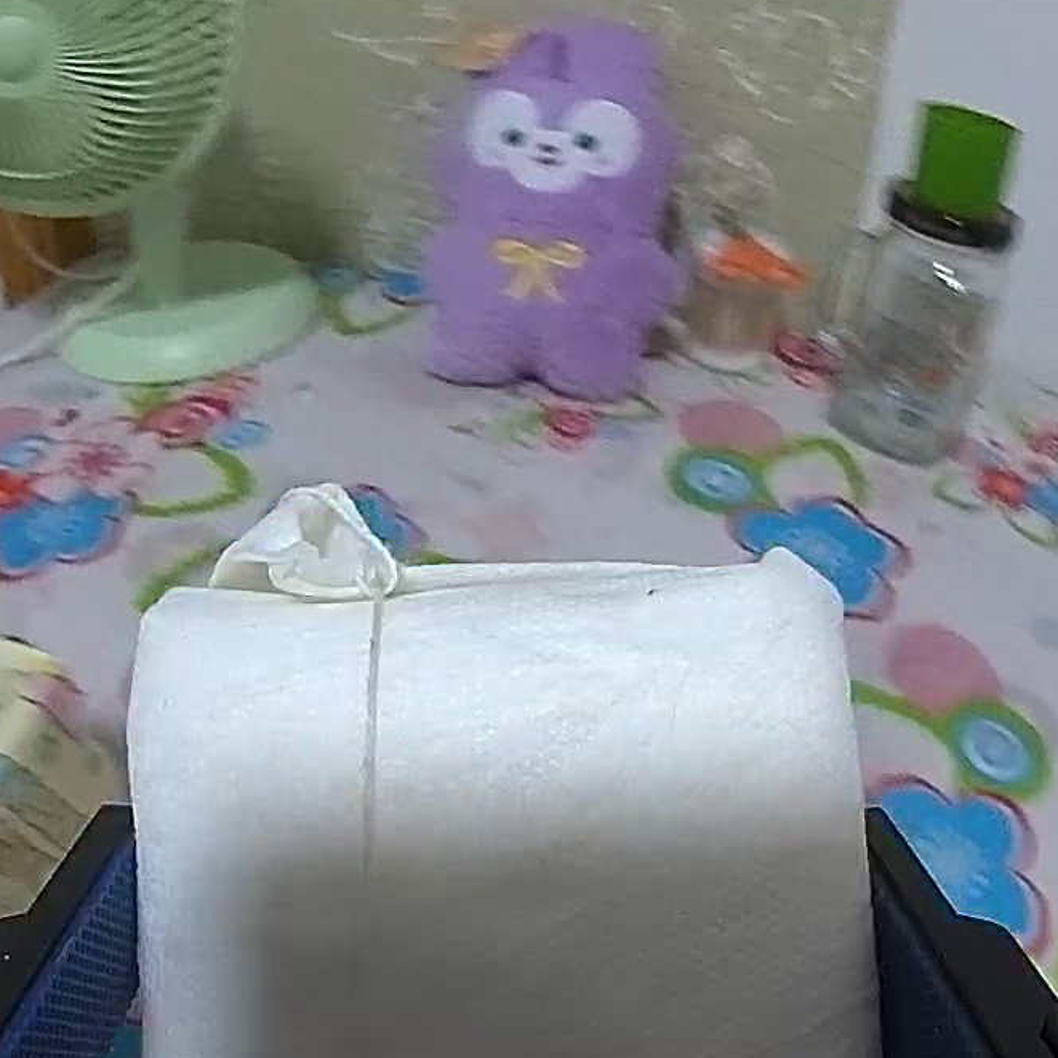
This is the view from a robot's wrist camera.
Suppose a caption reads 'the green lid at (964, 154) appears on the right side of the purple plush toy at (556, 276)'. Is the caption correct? yes
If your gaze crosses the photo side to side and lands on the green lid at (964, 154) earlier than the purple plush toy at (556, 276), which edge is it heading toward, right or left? left
